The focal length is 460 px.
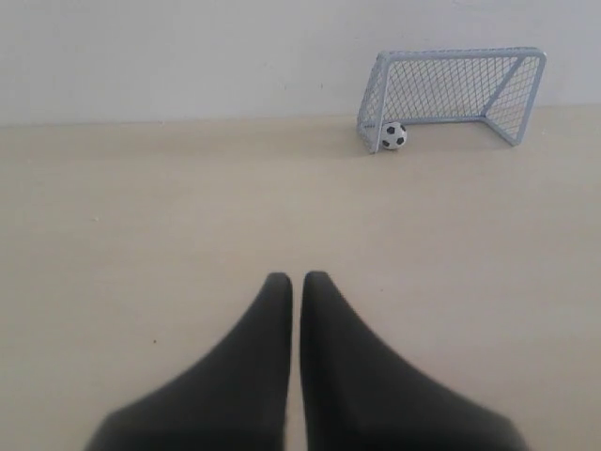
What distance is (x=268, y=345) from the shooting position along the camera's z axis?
79 mm

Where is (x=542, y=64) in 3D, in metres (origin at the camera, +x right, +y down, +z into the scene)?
(0.290, -0.167, 0.556)

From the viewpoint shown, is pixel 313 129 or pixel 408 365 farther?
pixel 313 129

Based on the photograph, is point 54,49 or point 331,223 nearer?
point 331,223

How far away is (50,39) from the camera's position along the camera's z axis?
22.89 inches

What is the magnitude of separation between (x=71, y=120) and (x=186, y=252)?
1.168ft

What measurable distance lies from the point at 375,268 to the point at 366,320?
63 mm

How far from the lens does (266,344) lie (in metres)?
0.08

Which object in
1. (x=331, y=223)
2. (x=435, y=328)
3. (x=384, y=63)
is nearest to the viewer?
(x=435, y=328)

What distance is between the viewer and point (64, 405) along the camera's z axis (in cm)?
29.3

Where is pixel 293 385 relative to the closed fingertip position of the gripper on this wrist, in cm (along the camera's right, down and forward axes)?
(-0.5, 8.9, 19.0)

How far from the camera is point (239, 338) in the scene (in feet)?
0.27

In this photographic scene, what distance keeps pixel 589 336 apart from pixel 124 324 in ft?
1.13

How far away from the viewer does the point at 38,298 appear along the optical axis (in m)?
0.37

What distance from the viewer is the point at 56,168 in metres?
0.55

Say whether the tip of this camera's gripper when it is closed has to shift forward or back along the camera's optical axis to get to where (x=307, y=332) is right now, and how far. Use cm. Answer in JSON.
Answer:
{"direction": "back", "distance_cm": 2.1}

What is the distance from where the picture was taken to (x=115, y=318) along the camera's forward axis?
0.35 m

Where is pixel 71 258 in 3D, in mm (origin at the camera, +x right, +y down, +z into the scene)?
(-201, 48, 412)

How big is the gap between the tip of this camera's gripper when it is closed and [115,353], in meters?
0.26

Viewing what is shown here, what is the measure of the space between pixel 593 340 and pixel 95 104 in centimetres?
62.6

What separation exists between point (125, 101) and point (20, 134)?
0.471 ft

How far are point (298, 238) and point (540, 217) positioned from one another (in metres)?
0.25

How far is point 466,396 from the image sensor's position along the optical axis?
0.989ft

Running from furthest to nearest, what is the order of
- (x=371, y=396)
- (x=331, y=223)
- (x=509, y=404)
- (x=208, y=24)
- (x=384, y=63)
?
(x=208, y=24)
(x=384, y=63)
(x=331, y=223)
(x=509, y=404)
(x=371, y=396)

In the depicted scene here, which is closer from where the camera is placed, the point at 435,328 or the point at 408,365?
the point at 408,365

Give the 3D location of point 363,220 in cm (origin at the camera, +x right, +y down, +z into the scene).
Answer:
(6.6, 1.6, 46.7)

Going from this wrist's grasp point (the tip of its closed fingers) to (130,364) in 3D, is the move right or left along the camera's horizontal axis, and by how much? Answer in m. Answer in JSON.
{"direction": "left", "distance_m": 0.117}
